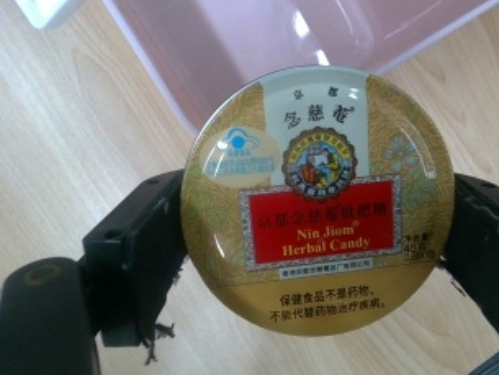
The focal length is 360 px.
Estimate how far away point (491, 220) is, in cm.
7.6
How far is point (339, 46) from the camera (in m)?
0.260
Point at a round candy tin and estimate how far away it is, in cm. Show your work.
Location: (318, 187)
Edges: (182, 201), (452, 201)
Apparent span = 452 - 182 = 270 px
Actual span ~ 6.4 cm
Depth = focal length * actual span / apparent span = 360 * 6.4 / 270 = 8.5 cm
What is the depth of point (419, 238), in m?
0.086
